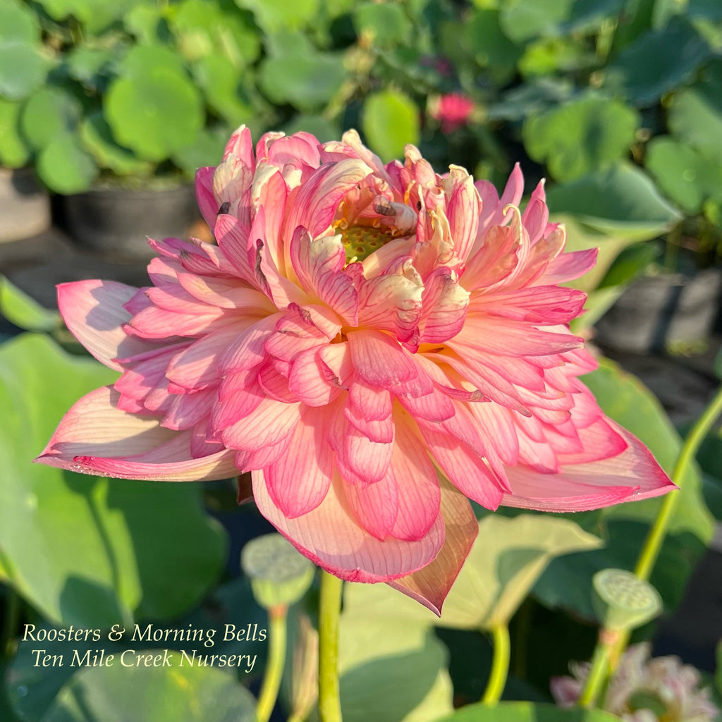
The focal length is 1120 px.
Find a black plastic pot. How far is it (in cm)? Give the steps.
Position in the image: (128, 218)
Endpoints: (66, 226), (198, 211)
Size in pixels = √((198 − 66)² + (226 − 211)²) = 133 px
Actual size ≈ 33.3 cm
Depth = focal length × actual size / size in pixels = 1120 × 33.3 / 133 = 280.4 cm
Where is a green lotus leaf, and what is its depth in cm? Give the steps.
Position in the image: (580, 136)
Endpoints: (527, 149), (638, 121)
Size in pixels = √((638 − 527)² + (149 − 121)²) = 114 px
Actual size ≈ 23.7 cm
Depth = focal length × actual size / size in pixels = 1120 × 23.7 / 114 = 232.8 cm
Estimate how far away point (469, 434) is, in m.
0.64
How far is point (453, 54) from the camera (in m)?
2.97
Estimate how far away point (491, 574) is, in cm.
80.5
